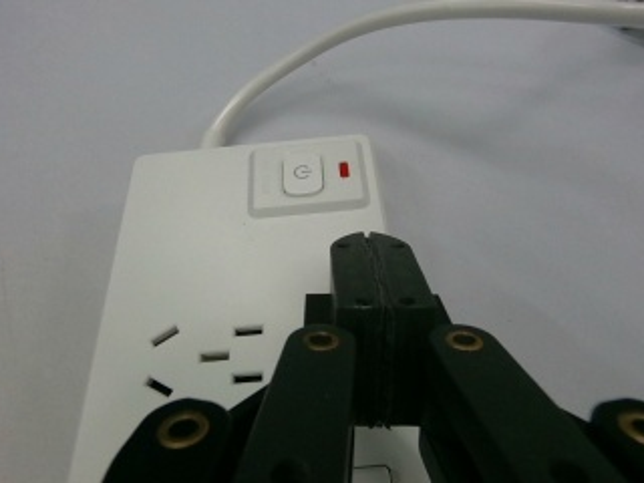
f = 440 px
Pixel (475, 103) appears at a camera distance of one hundred ninety-one millimetres.
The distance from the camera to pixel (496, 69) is two hundred one millimetres.
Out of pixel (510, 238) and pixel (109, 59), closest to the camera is pixel (510, 238).
